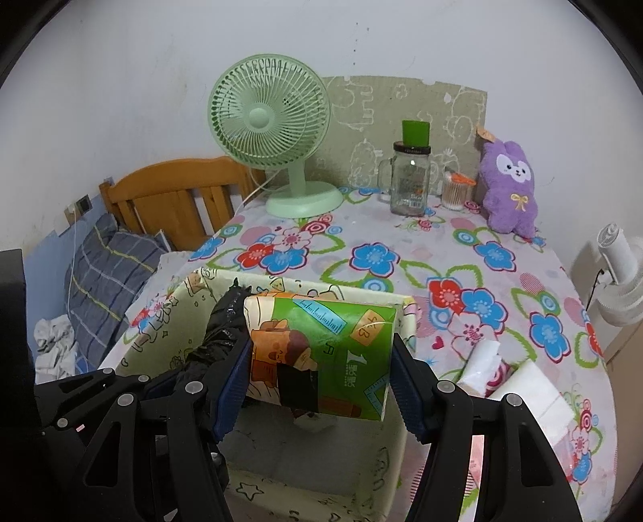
Along the camera's viewing axis, the point at (285, 272) is 360 mm out.
Between the point at (388, 441) and the point at (191, 197), the one more in the foreground is the point at (388, 441).
Of the point at (169, 268) and the point at (392, 77), the more remote from the camera is the point at (169, 268).
